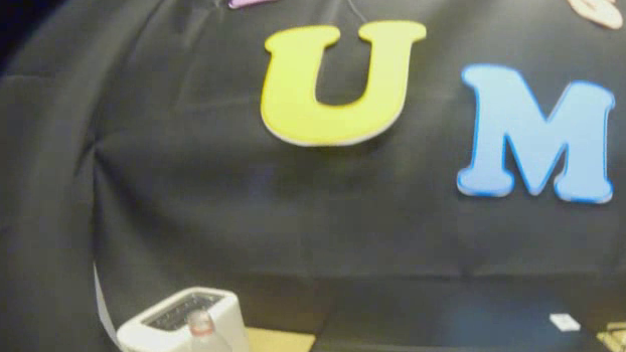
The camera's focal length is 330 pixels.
Tell me the depth offset from the black oven located at (x=446, y=346) to the point at (x=290, y=103).
a) 40 cm
b) 57 cm
a
Tell me the depth offset from the point at (x=205, y=316) to the point at (x=537, y=220).
a) 17 cm
b) 37 cm
a
Tell me the depth offset from the white toaster located at (x=179, y=351) to the point at (x=293, y=248).
a) 30 cm
b) 15 cm
a
Tell me the depth offset from the point at (x=564, y=306) to the point at (x=397, y=94).
a) 8 cm
b) 19 cm
c) 29 cm
d) 12 cm
c
The black oven located at (x=446, y=346) from the point at (x=205, y=316), distance?
a) 12 cm
b) 29 cm
c) 8 cm
d) 19 cm
b
Kindly provide the distance between the point at (x=293, y=248) and the point at (x=330, y=70).
a) 195 cm
b) 409 cm
c) 92 cm
d) 44 cm
d
How much distance separates the camera from the point at (x=330, y=70)?
a) 17 cm
b) 8 cm
c) 34 cm
d) 68 cm
d
